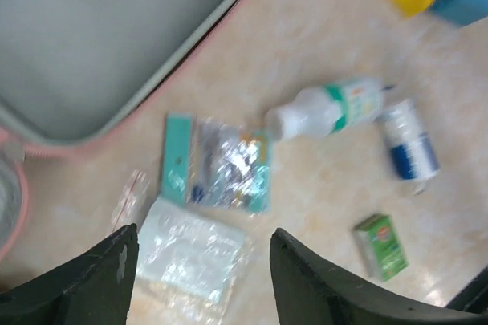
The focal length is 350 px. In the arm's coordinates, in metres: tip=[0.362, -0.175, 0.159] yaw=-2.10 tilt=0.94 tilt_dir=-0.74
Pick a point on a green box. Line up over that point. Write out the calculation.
Green box: at (376, 232)
Going straight down, the gripper lands at: (155, 222)
Offset right in the picture: about 0.213 m
Offset up in the picture: about -0.012 m
Picture right, in the arm's axes = (cos(yaw), sin(yaw)) = (cos(-2.10), sin(-2.10)) = (-0.505, -0.863)
Picture up, in the arm's axes = (-sin(yaw), cos(yaw)) = (0.863, -0.505)
Move = offset right * picture right + offset up * picture up = 0.213 * (-0.505, -0.863) + (-0.012) * (0.863, -0.505) = (-0.118, -0.178) m
Goal = tip + move = (0.362, -0.175) + (-0.118, -0.178) = (0.244, -0.353) m
Length of the move = sqrt((-0.118)^2 + (-0.178)^2) = 0.214 m
Lined up already (within 0.02 m)? 0.214 >= 0.02, so no
